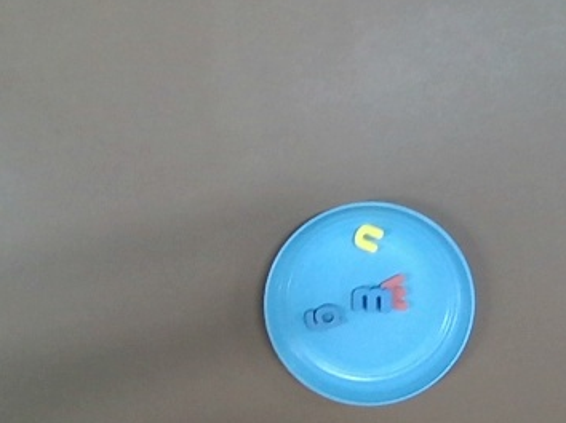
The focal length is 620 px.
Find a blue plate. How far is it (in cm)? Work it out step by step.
Pixel: (370, 289)
Edges: (264, 304), (474, 304)
Size in the image = 474 - 264 = 210 px
Actual size ~ 19.8 cm
Distance from the camera = focal length * actual size / size in the image = 620 * 19.8 / 210 = 58.5 cm
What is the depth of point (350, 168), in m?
0.59
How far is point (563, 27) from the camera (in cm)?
56.8
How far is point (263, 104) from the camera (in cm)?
58.0
